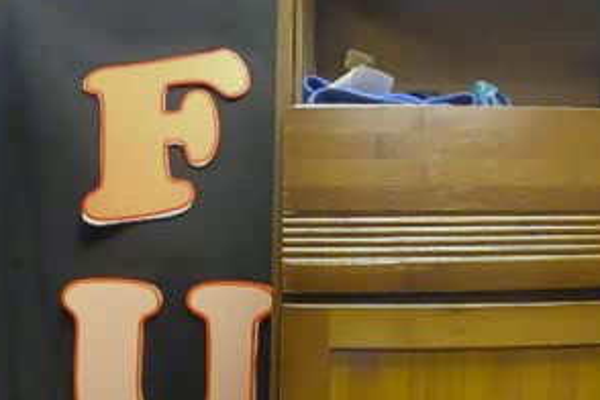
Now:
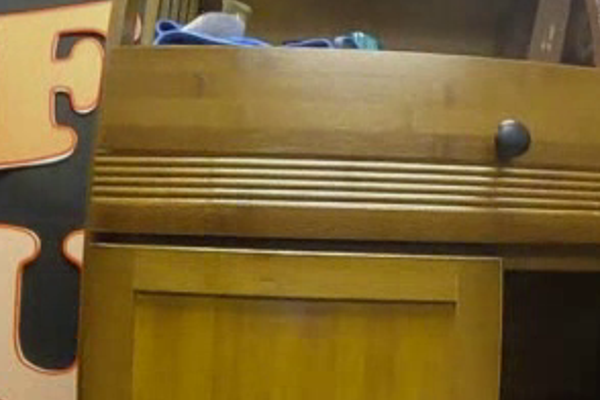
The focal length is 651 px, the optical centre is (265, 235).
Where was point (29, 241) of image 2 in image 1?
[150, 295]
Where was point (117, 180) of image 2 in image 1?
[307, 241]
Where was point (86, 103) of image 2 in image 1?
[201, 156]
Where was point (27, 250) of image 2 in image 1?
[148, 303]
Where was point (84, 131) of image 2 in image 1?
[224, 187]
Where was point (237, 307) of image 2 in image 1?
[431, 359]
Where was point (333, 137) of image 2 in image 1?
[513, 192]
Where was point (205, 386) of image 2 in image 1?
out of view
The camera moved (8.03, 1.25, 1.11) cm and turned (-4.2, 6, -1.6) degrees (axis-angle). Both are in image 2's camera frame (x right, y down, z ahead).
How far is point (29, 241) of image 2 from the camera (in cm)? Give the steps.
In image 1: (150, 295)
Lens distortion: too large to triangulate
Depth: about 88.5 cm
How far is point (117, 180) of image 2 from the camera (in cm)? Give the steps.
In image 1: (307, 241)
Lens distortion: too large to triangulate
Depth: about 42.2 cm
